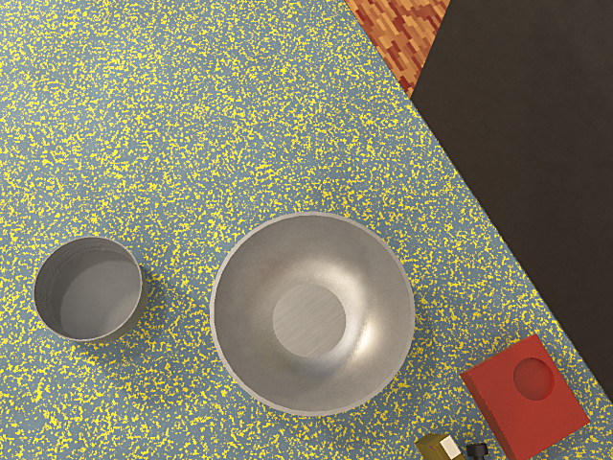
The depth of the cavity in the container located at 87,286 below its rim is 0.029 m.
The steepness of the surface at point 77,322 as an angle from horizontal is 0°.
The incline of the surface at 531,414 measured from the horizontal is 0°.
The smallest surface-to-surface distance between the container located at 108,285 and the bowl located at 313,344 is 0.056 m.
